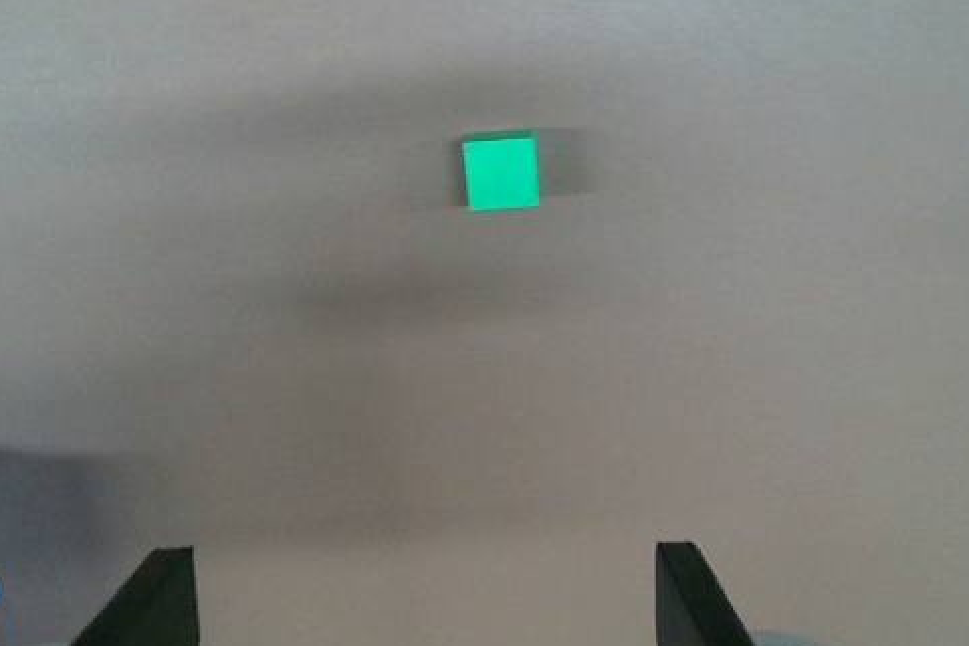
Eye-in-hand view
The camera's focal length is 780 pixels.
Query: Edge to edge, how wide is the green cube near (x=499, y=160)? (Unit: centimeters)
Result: 3.6cm
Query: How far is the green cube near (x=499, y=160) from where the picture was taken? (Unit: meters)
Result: 0.395m
